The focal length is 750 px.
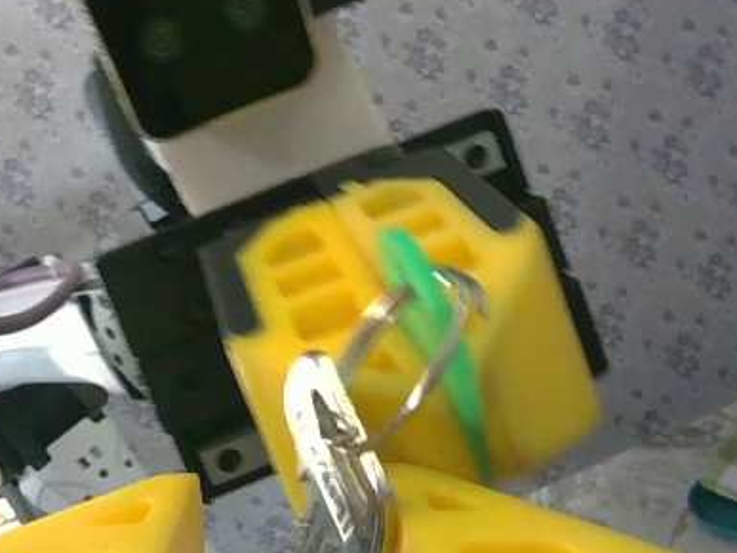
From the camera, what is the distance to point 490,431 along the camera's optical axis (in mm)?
95

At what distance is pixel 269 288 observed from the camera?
0.399 ft

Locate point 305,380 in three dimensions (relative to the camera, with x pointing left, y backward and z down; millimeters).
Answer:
(8, -95, 13)

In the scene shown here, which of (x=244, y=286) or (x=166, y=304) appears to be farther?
(x=166, y=304)

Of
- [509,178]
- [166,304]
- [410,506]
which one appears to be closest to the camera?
[410,506]

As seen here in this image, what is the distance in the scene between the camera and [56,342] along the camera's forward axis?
13.78 inches

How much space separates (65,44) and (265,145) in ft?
1.915

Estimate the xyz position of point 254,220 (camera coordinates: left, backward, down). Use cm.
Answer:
(2.5, -15.9, -1.2)

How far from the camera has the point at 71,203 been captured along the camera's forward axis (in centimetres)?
69.2

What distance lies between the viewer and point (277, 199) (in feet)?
0.521

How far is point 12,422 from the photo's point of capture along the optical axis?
0.454 m

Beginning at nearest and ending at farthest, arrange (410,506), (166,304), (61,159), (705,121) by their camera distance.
1. (410,506)
2. (166,304)
3. (61,159)
4. (705,121)

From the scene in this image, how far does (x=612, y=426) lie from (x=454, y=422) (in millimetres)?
776

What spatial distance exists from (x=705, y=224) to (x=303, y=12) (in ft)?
2.335

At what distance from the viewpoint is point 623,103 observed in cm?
73.1

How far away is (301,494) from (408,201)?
0.057 metres

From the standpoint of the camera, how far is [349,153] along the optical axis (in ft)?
0.567

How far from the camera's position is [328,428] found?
92 mm

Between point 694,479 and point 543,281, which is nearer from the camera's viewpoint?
point 543,281

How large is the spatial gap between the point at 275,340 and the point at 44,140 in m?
0.651

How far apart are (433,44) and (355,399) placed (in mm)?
643

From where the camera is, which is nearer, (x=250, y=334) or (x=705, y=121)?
(x=250, y=334)

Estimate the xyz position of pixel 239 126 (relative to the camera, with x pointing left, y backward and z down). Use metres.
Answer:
(0.029, -0.160, -0.033)
